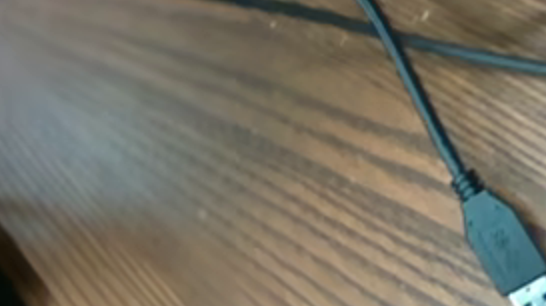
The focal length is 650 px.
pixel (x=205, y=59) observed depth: 28.9 cm
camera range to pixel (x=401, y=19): 21.9 cm
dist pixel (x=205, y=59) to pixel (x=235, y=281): 9.6 cm
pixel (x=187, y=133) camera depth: 29.3 cm
